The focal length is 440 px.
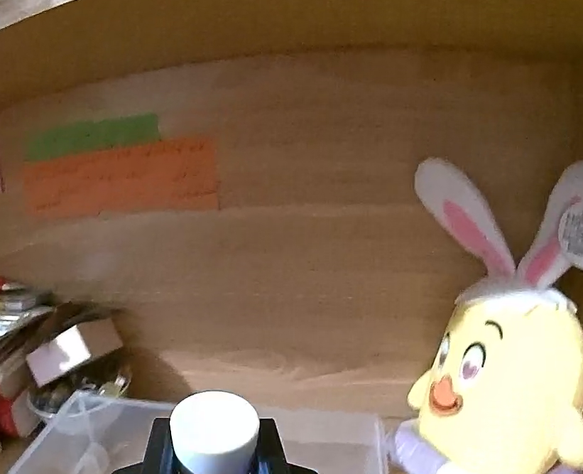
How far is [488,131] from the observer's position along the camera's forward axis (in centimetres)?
34.2

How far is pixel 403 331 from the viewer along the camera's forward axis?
395mm

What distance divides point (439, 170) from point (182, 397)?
33.8 centimetres

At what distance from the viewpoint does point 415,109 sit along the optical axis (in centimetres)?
34.7

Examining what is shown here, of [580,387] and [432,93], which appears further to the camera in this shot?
[432,93]

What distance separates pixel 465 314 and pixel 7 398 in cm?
41.6

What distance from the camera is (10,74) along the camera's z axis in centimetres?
24.4

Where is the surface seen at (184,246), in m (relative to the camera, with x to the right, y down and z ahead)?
(-0.097, 0.008, 0.398)

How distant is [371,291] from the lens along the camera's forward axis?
0.390 meters

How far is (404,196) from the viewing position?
36.7cm

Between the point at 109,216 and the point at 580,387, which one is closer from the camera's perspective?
the point at 580,387

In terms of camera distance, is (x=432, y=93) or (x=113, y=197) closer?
(x=432, y=93)

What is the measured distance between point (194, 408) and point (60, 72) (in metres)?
0.295

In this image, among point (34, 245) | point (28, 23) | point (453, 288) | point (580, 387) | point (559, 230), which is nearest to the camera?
point (28, 23)

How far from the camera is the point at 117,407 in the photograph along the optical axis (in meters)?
0.323

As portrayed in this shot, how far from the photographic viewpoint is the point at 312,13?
23.4 cm

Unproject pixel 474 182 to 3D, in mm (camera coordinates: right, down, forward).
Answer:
(157, -51, 353)

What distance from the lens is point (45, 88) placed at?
0.341 metres

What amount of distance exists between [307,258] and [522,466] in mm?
245

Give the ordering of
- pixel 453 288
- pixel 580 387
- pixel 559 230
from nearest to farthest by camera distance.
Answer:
pixel 580 387 < pixel 559 230 < pixel 453 288

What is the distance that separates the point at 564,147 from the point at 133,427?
45.0 cm

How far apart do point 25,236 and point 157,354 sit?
0.194 metres

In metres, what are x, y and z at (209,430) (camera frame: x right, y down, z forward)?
(-0.018, 0.044, 0.094)
